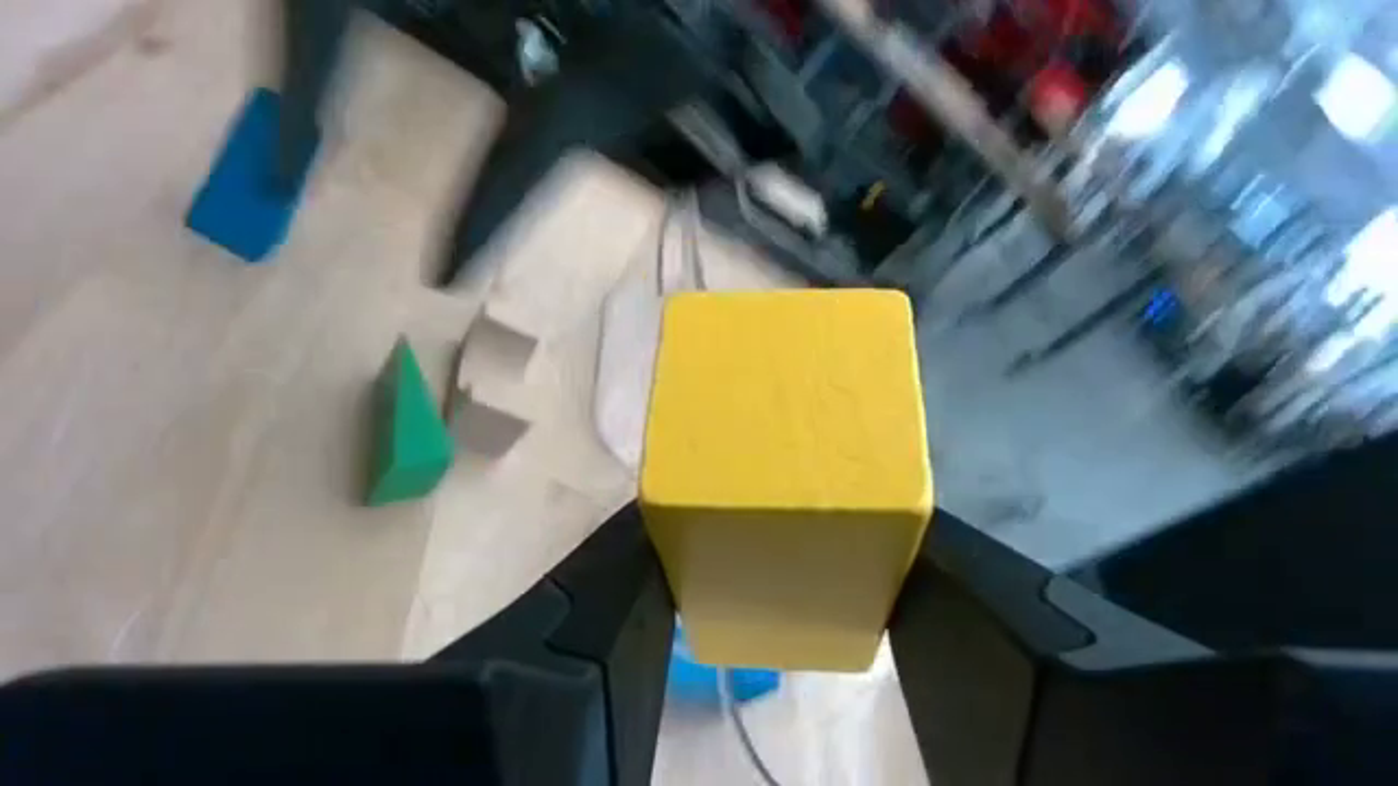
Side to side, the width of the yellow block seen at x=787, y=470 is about 3 cm.
